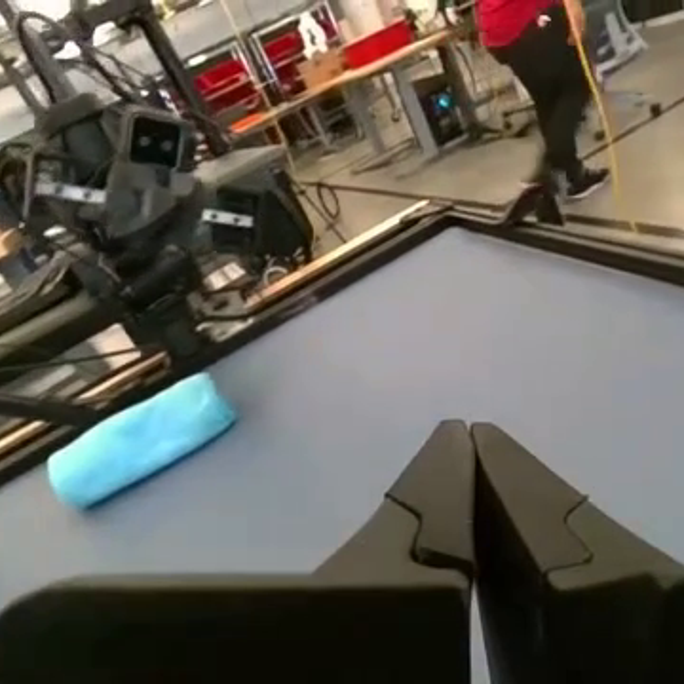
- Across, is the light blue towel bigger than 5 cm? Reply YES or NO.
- YES
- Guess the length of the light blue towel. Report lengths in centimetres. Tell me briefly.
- Physically, the light blue towel is about 15.5 cm in length.
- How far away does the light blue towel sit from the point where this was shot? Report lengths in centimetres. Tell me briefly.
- The depth of the light blue towel is 53.0 cm.
